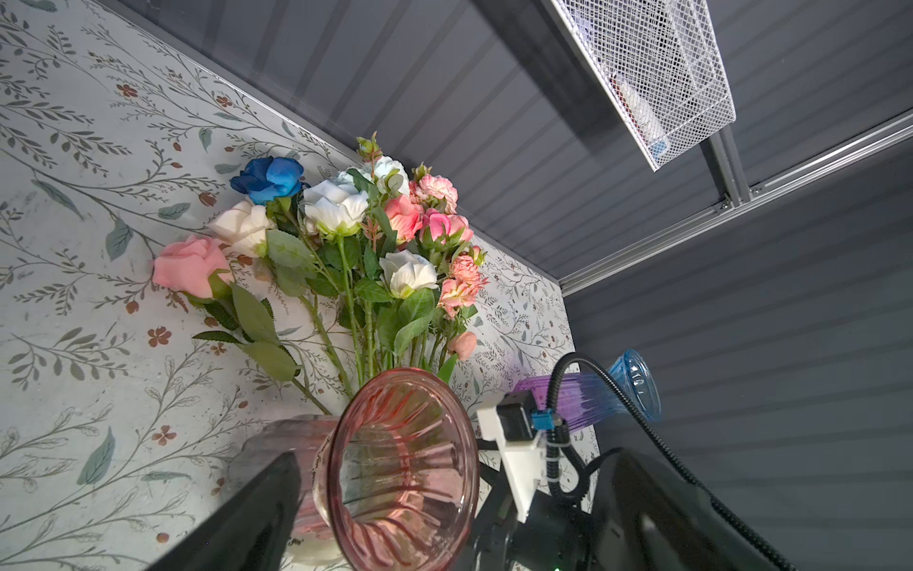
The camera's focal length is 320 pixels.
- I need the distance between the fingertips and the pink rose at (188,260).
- The Euclidean distance from the gripper fingertips to the pink rose at (188,260) is 12.1 inches.
